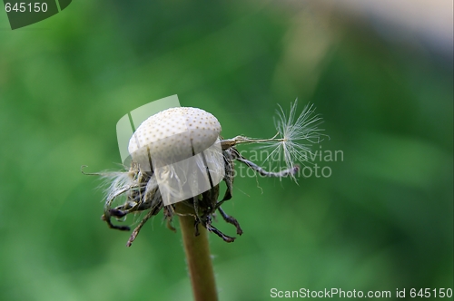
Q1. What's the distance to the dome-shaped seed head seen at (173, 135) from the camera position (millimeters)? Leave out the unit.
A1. 83

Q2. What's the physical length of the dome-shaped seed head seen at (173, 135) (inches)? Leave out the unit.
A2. 0.5

